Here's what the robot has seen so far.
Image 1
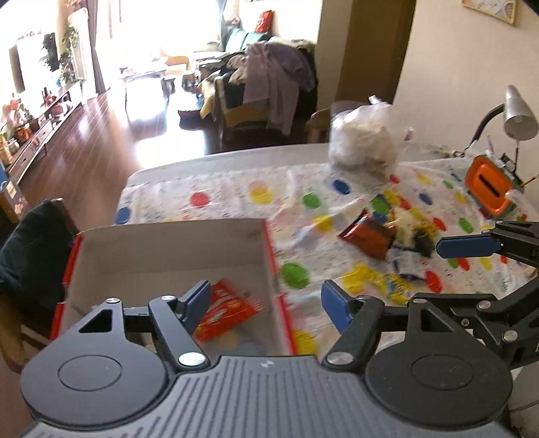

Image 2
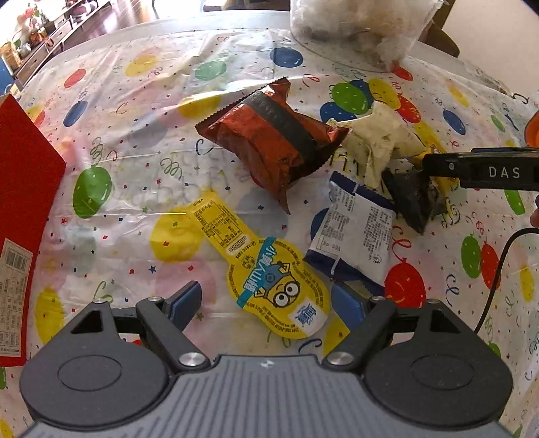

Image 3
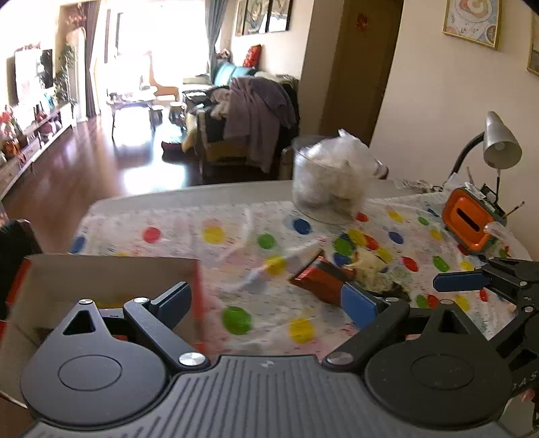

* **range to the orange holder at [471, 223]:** 542 mm
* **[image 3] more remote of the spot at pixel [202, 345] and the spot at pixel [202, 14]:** the spot at pixel [202, 14]
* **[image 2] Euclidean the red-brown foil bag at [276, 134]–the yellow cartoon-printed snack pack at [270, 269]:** 88 mm
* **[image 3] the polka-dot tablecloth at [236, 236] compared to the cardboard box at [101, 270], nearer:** the cardboard box
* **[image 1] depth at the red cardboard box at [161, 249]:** 351 mm
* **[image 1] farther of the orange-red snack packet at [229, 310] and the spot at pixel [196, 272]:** the spot at pixel [196, 272]
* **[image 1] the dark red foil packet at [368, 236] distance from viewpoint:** 422 mm
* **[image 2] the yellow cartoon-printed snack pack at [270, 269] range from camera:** 163 mm
